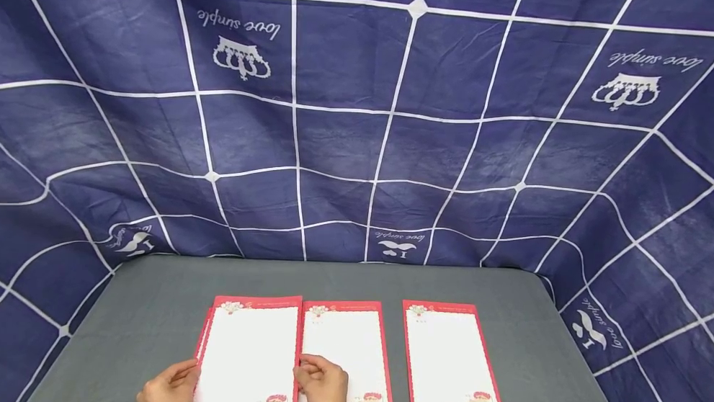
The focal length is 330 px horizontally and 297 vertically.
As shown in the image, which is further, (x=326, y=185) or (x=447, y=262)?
(x=447, y=262)

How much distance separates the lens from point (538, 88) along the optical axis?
1.764 feet

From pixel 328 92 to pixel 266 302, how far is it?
469 mm

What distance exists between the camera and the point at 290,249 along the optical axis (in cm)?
78.2

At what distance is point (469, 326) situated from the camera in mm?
698

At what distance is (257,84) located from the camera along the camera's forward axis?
20.03 inches

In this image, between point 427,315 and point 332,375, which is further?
point 427,315

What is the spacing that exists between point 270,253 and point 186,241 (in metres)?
0.187

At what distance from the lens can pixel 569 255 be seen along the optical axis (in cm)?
74.9

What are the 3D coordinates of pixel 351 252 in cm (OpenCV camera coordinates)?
(-1.4, 14.5, 82.8)

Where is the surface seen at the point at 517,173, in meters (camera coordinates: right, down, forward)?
(0.312, -0.060, 0.636)

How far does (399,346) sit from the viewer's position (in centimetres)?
64.9

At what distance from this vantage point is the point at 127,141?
553 millimetres

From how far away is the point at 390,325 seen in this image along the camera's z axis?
0.687 meters

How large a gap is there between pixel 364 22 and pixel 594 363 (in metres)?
0.805

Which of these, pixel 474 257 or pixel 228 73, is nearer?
pixel 228 73

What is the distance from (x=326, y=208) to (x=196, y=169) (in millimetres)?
263

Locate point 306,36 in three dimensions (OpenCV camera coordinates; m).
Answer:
(-0.066, -0.241, 0.453)

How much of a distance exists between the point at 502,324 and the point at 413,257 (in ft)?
0.834

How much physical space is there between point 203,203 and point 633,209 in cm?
78.3

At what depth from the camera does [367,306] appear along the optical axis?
2.377 feet

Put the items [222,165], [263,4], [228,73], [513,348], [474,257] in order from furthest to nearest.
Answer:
[474,257]
[513,348]
[222,165]
[228,73]
[263,4]

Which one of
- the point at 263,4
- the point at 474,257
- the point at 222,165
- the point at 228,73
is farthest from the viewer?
the point at 474,257
